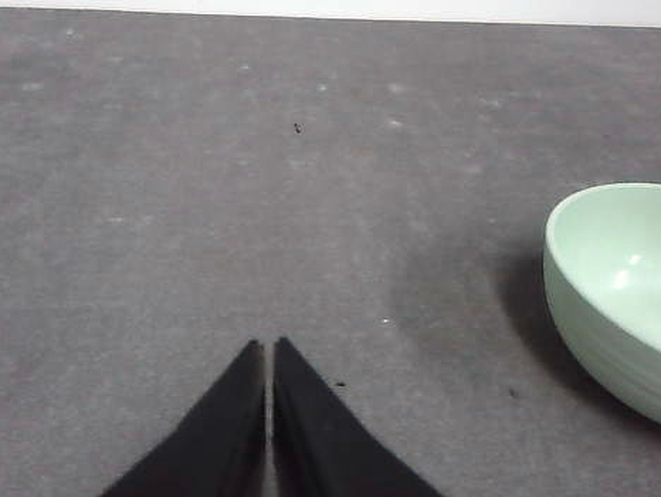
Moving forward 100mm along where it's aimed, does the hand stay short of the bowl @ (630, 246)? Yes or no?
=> Yes
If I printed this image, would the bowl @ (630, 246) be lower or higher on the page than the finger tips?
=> Higher
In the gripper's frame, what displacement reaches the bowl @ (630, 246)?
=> 17.6cm right; 6.0cm down; 18.6cm forward
